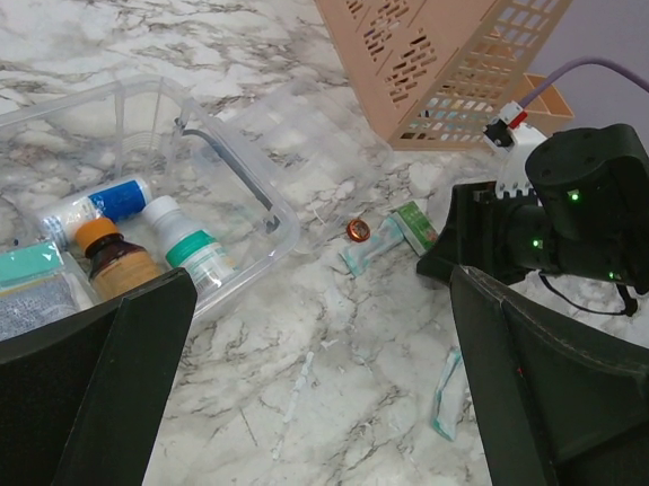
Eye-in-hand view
Q: Tallying items from right to left across the image, does the brown bottle at (121, 265) get tallied before the medicine kit?
A: No
Q: If a tool must reach the brown bottle at (121, 265) from the side facing the medicine kit, is that left or right, from the camera's view?
A: Right
Q: Which of the medicine kit or the brown bottle at (121, 265) leaves more empty space between itself and the bottom of the image?
A: The medicine kit
Q: If the image is revealed gradually from the bottom up, which of the brown bottle at (121, 265) or the medicine kit appears last?
A: The medicine kit
